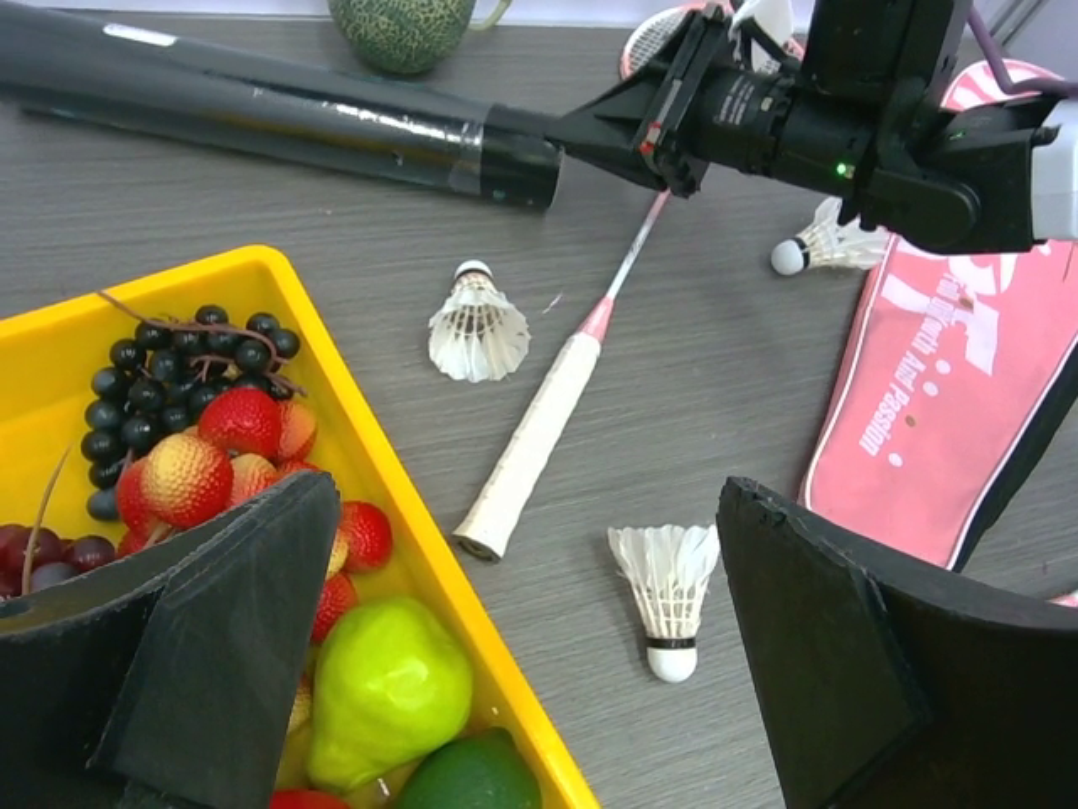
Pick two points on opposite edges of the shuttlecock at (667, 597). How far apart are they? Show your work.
Real span ~ 8.1 cm
Opposite edges: (663, 526), (672, 681)
Span in the image = sqrt((672 - 663)**2 + (681 - 526)**2) = 155 px
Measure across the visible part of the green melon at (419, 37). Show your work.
Real span ~ 9.1 cm
Opposite edges: (346, 37), (462, 37)
Span in the image = 462 - 346 = 116 px
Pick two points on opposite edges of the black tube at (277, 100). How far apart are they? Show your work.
Real span ~ 6.4 cm
Opposite edges: (266, 155), (285, 61)
Span in the image = sqrt((285 - 266)**2 + (155 - 61)**2) = 96 px
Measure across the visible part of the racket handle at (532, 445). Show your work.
Real span ~ 2.5 cm
Opposite edges: (512, 435), (550, 454)
Span in the image = sqrt((550 - 512)**2 + (454 - 435)**2) = 42 px
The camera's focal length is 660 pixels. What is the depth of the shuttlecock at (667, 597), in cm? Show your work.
Depth = focal length * real span / span in the image = 660 * 8.1 / 155 = 34.5 cm
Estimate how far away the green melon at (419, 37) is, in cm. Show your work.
Depth = focal length * real span / span in the image = 660 * 9.1 / 116 = 51.8 cm
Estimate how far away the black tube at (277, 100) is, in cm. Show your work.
Depth = focal length * real span / span in the image = 660 * 6.4 / 96 = 44.0 cm
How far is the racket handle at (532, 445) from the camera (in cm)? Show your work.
Depth = focal length * real span / span in the image = 660 * 2.5 / 42 = 39.3 cm
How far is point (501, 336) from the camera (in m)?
0.415
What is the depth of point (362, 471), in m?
0.359
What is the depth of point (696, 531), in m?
0.369
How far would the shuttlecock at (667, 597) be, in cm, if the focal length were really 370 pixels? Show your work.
Depth = focal length * real span / span in the image = 370 * 8.1 / 155 = 19.3 cm
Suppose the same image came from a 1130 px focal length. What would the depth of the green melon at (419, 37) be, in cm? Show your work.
Depth = focal length * real span / span in the image = 1130 * 9.1 / 116 = 88.6 cm
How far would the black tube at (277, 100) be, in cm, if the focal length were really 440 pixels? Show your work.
Depth = focal length * real span / span in the image = 440 * 6.4 / 96 = 29.3 cm
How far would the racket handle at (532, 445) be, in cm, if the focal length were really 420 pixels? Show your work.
Depth = focal length * real span / span in the image = 420 * 2.5 / 42 = 25.0 cm
